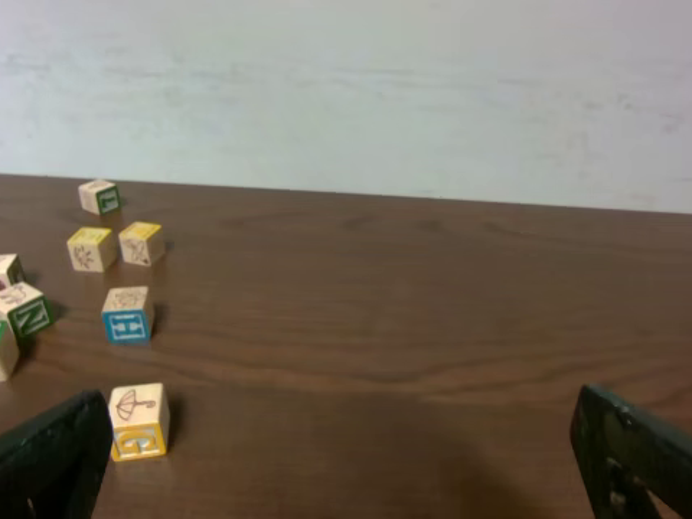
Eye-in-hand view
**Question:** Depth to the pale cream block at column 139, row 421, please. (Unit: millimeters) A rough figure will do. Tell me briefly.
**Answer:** 256 mm.

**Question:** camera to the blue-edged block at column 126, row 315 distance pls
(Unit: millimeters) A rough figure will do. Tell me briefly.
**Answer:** Around 339 mm.

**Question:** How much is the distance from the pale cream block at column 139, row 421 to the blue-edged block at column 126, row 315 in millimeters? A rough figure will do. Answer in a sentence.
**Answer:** My estimate is 108 mm.

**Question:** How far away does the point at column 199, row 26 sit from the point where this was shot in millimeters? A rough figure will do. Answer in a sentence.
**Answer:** I'd say 520 mm.

